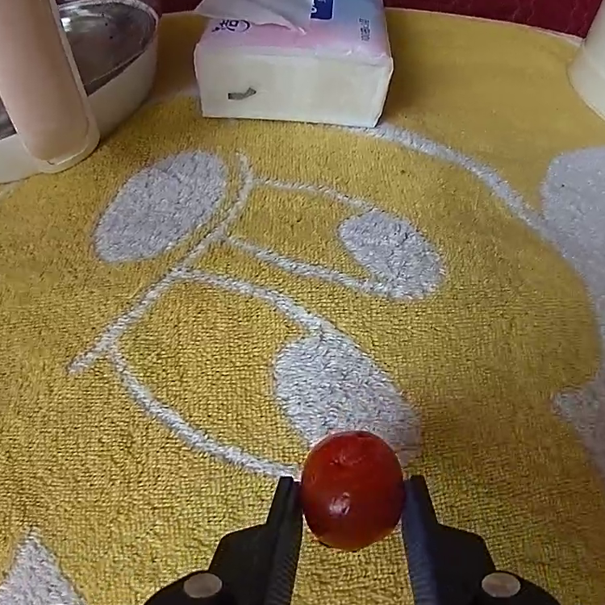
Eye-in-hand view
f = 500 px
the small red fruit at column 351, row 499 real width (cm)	2.5
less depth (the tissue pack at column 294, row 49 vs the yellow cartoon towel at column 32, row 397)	yellow cartoon towel
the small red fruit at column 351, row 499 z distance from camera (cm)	11.1
